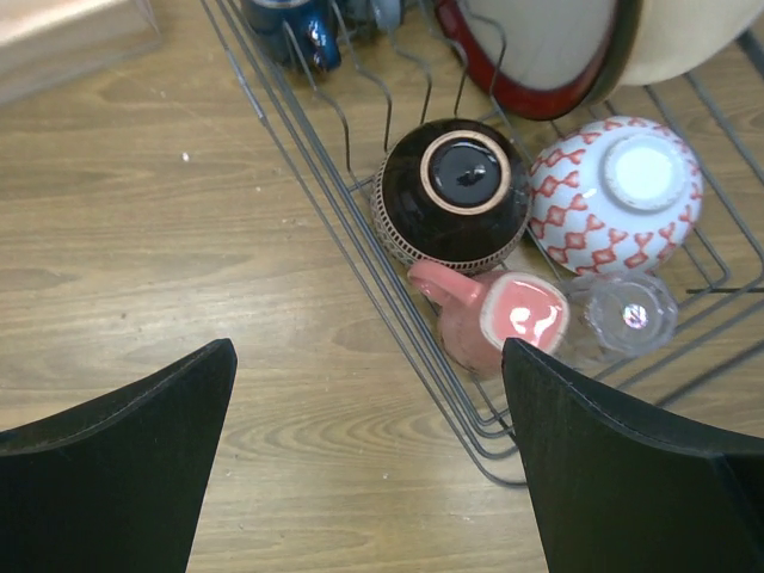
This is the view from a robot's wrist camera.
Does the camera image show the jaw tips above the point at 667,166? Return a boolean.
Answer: false
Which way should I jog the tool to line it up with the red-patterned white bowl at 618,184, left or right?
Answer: right
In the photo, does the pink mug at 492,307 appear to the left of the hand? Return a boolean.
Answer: false
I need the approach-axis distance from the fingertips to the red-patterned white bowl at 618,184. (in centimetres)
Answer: 14.8 cm
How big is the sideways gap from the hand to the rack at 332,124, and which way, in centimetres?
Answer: left 3.4 cm
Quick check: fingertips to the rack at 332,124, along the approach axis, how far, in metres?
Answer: 0.259 m
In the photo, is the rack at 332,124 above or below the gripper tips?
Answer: above
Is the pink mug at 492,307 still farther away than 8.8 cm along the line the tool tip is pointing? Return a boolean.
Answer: false
